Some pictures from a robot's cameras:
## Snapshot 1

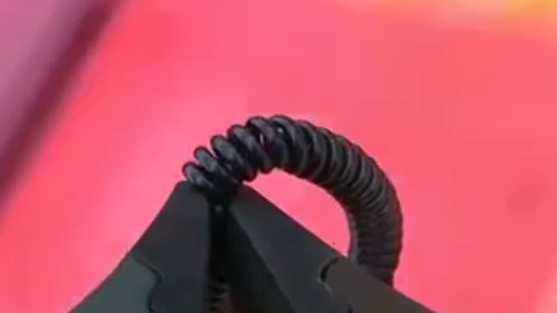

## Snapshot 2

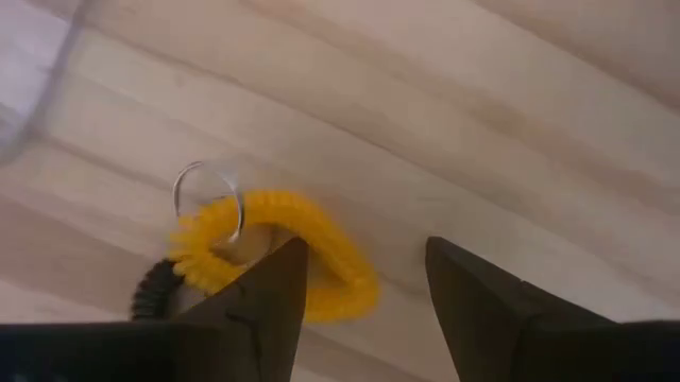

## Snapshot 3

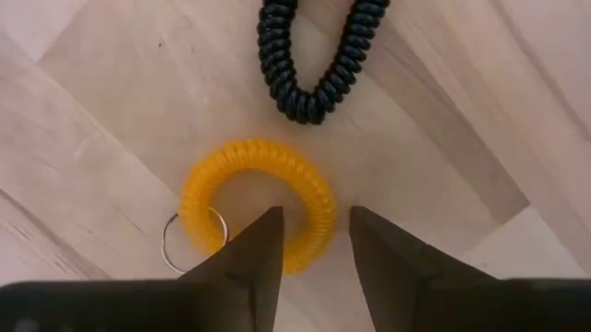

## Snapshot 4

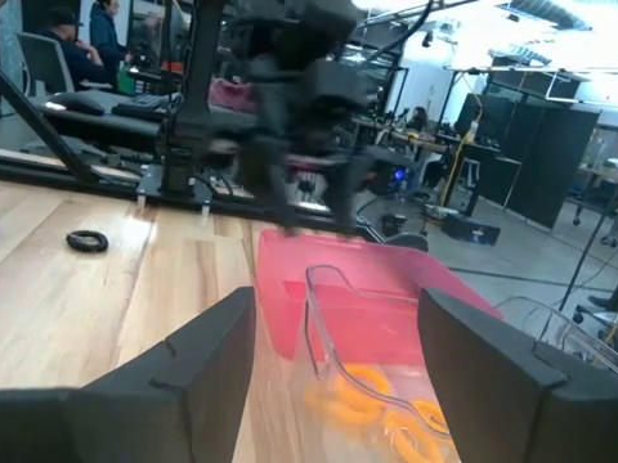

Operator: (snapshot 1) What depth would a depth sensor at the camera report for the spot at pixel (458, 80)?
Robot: Depth: 19.3 cm.
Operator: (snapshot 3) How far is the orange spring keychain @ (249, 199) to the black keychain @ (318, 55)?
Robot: Around 6.3 cm, point to point.
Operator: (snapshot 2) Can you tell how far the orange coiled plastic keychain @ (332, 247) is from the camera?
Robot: Depth: 10.5 cm.
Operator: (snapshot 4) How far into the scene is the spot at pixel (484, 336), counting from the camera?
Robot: About 7.7 cm.
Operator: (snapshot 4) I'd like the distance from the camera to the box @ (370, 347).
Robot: Depth: 41.4 cm.
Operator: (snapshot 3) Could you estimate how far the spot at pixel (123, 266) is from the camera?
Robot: About 13.2 cm.
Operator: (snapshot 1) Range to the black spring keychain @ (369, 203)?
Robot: I'd estimate 11.7 cm.
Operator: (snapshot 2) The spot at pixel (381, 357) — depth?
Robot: Estimated at 11.8 cm.
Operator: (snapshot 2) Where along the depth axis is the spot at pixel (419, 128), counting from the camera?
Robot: The spot at pixel (419, 128) sits about 10.7 cm away.
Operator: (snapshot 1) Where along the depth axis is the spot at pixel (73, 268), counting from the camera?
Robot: Its depth is about 24.4 cm.
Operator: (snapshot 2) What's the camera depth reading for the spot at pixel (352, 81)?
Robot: About 10.5 cm from the camera.
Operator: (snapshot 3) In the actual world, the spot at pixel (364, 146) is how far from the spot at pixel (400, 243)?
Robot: Roughly 5.2 cm in a straight line.
